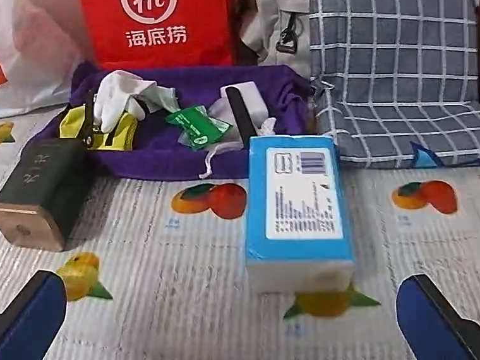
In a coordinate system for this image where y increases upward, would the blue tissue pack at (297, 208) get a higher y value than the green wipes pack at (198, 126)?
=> no
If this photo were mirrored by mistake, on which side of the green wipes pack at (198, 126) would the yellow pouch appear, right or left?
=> right
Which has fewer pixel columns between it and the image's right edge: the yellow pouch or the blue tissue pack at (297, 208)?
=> the blue tissue pack
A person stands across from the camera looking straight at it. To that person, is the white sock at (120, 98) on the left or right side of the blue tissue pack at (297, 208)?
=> right
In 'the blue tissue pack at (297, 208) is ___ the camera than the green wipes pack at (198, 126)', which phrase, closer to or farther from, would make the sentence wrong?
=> farther from
